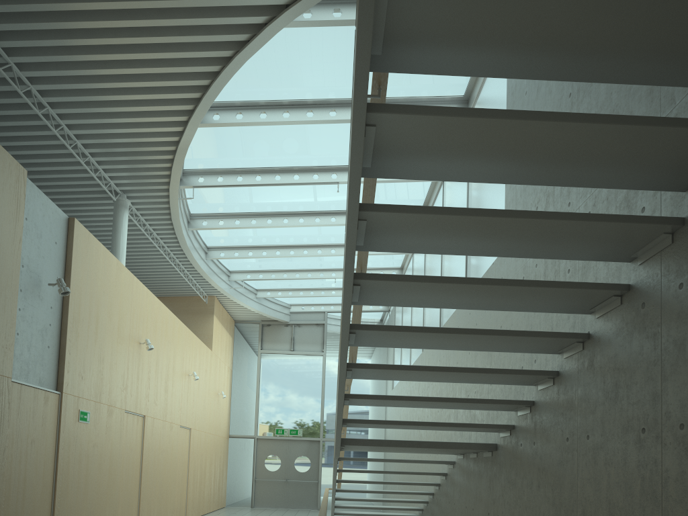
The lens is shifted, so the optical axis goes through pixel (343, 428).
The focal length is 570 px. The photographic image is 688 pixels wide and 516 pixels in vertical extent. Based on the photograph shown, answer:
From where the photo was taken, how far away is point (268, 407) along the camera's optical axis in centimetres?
1734

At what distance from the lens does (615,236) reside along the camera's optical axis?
9.16 ft

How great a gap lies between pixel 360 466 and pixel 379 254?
22.6 ft

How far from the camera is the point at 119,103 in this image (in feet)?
21.1

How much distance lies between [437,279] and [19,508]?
4.91 m

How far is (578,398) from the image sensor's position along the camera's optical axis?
3.72m

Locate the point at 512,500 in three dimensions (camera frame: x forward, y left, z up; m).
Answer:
(4.97, -1.47, -0.62)

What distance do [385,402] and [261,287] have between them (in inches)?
467

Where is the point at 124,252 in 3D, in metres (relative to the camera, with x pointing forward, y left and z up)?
(8.54, 3.28, 2.64)

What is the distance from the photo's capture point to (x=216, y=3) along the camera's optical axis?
5011 millimetres

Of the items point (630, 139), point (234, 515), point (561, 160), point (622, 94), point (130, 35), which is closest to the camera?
point (630, 139)

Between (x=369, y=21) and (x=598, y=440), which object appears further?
(x=598, y=440)

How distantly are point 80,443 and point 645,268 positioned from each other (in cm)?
640

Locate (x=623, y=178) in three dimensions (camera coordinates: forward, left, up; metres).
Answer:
(2.54, -1.24, 1.12)

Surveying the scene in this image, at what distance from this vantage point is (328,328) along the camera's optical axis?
17.5m

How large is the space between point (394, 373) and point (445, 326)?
173 inches

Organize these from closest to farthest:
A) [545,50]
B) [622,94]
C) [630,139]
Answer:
[545,50] → [630,139] → [622,94]

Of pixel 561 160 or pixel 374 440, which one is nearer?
pixel 561 160

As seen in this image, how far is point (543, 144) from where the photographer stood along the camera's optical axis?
2302 millimetres

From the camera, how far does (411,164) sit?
249 cm

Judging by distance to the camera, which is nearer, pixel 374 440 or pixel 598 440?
pixel 598 440

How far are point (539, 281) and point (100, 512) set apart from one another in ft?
21.8

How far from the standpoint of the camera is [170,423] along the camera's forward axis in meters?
11.0
